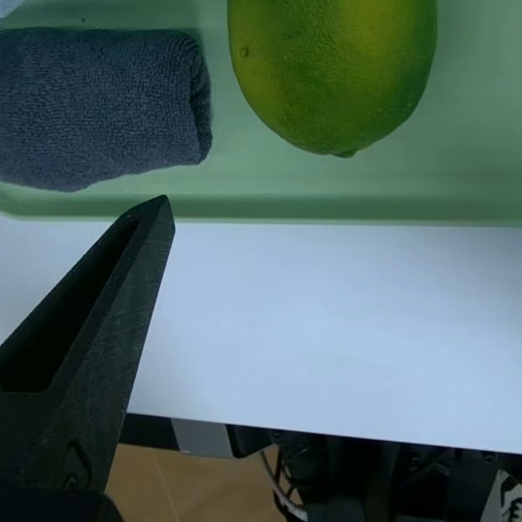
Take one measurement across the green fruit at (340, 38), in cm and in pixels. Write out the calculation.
Physical size ~ 6.2 cm
Edge pixels: (228, 38), (437, 38)
Apparent size = 437 - 228 = 209 px
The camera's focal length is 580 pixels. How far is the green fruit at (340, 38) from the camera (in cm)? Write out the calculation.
Distance from the camera = focal length * physical size / apparent size = 580 * 6.2 / 209 = 17.2 cm
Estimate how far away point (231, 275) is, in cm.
28.7
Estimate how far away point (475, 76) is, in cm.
21.2
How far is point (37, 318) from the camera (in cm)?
8.3
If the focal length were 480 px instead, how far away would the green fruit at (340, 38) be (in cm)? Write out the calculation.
Distance from the camera = focal length * physical size / apparent size = 480 * 6.2 / 209 = 14.2 cm
